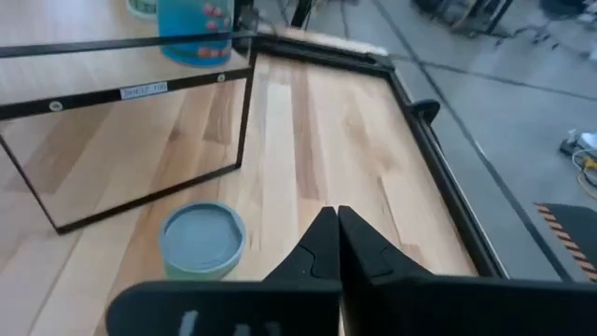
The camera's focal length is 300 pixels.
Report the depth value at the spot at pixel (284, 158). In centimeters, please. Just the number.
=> 43.9
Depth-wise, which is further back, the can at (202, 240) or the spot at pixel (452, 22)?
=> spot at pixel (452, 22)
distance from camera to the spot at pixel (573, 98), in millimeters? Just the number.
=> 3482
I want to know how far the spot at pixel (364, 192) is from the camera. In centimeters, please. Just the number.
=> 42.9
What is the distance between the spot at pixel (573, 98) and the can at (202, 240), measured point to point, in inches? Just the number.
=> 182.9
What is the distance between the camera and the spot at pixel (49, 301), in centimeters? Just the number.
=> 25.1
